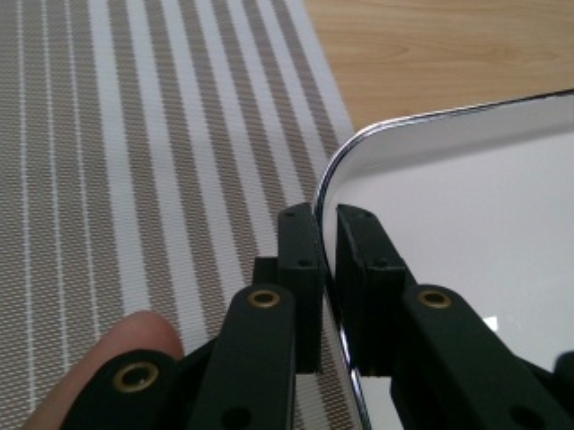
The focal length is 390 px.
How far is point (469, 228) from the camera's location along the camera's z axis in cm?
13.5

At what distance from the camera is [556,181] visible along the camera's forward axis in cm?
15.3

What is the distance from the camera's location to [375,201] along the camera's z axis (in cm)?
12.7

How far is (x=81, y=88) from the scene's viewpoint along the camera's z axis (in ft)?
0.711

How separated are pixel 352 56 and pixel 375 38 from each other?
3.3 centimetres

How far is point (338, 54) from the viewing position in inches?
11.07

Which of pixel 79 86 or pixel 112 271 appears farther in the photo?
pixel 79 86

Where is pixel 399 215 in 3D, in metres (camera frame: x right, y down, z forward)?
(0.037, 0.000, 0.128)

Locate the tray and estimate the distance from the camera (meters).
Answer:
(492, 233), 0.138 meters

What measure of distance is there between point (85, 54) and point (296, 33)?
0.463ft

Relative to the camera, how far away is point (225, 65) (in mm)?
250

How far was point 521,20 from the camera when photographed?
0.366m

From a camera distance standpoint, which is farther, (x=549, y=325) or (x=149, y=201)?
(x=149, y=201)

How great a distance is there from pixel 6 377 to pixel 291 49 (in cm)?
24.5

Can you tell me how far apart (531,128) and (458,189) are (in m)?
0.048

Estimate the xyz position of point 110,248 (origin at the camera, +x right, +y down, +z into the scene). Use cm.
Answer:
(-8.5, 1.6, 18.6)

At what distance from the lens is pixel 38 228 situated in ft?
0.596

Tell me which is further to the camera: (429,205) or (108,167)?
(108,167)
